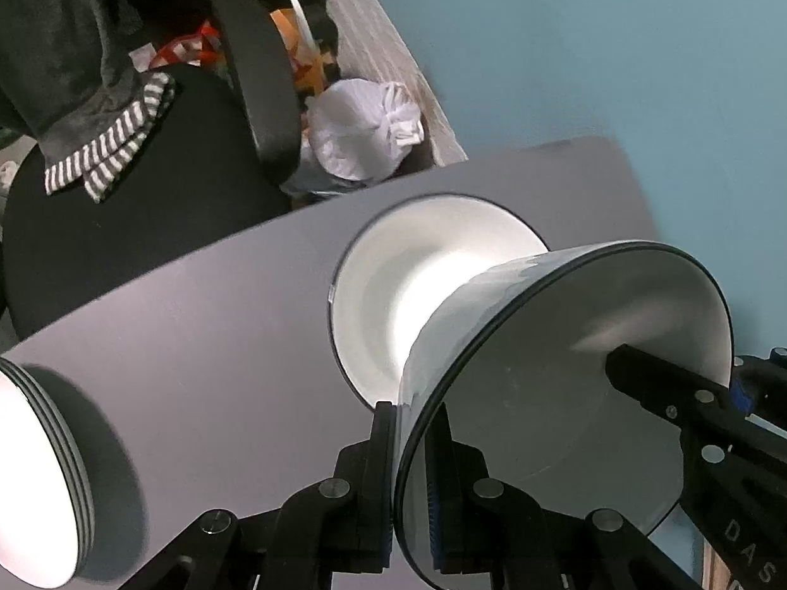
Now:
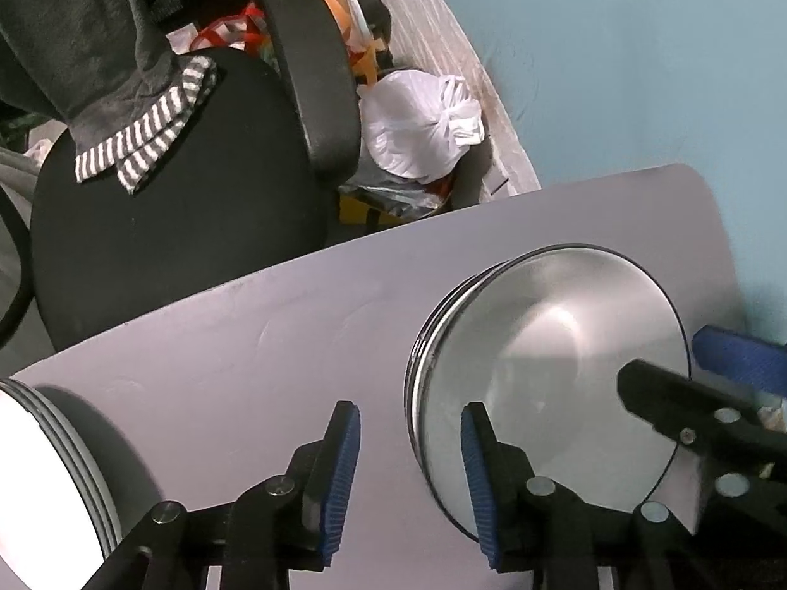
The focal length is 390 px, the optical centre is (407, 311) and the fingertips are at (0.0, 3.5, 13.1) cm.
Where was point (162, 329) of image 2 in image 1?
[135, 298]
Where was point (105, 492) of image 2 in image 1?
[81, 465]
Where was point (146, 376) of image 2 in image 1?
[121, 348]
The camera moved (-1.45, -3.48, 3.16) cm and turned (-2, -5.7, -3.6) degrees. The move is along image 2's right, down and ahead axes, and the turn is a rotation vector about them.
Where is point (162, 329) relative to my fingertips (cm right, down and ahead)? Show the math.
Same point in image 1: (135, 298)
Lens distortion: too large to triangulate
Estimated depth ≈ 19.1 cm
Right of the camera ≈ -14.1 cm
Down from the camera ≈ 1.0 cm
Offset = (right, down, depth) - fingertips = (-14.1, 1.0, 19.1) - (0.0, 3.5, 13.1) = (-14.1, -2.5, 6.0) cm
Between the fingers? no
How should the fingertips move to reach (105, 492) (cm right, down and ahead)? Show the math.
Same point in image 1: (81, 465)
Lens distortion: too large to triangulate
Estimated depth ≈ 15.9 cm
Right of the camera ≈ -17.8 cm
Down from the camera ≈ 10.7 cm
Offset = (right, down, depth) - fingertips = (-17.8, 10.7, 15.9) - (0.0, 3.5, 13.1) = (-17.8, 7.2, 2.8) cm
Between the fingers? no
